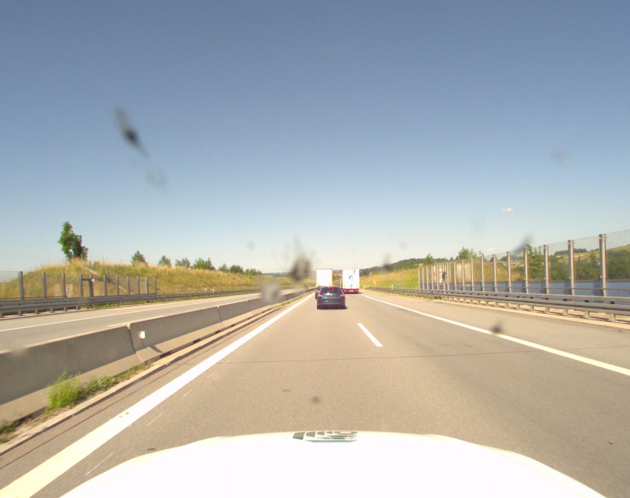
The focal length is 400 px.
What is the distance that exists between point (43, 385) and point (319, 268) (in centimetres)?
5655

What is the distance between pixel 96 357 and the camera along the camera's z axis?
6.05 metres

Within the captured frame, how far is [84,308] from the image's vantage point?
2972cm

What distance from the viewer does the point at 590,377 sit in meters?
5.96

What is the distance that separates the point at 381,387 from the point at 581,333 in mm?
8519

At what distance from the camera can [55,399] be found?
4800 mm

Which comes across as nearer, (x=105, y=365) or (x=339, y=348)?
(x=105, y=365)

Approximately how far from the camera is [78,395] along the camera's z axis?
505 centimetres

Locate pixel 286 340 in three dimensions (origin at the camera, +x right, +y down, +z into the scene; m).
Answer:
(-0.76, 2.48, 10.57)

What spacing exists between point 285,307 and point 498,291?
43.8 ft

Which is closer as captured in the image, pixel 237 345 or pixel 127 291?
pixel 237 345

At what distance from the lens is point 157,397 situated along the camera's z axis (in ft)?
17.4

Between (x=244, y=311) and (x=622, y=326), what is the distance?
13403mm

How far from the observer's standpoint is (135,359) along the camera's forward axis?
276 inches

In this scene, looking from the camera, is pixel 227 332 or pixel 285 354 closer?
pixel 285 354

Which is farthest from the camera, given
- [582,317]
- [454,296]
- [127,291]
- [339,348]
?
[127,291]

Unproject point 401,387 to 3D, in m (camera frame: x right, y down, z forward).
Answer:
(1.27, 2.01, 5.63)

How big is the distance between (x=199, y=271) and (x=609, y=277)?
217ft

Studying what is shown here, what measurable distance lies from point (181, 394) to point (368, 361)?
360cm

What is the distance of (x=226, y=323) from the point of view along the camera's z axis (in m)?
13.5

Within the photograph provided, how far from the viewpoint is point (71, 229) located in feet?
123

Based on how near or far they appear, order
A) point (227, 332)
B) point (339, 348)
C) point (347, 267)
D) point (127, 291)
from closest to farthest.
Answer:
point (339, 348) → point (227, 332) → point (127, 291) → point (347, 267)

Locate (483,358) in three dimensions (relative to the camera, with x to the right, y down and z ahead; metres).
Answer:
(3.37, 2.18, 7.75)
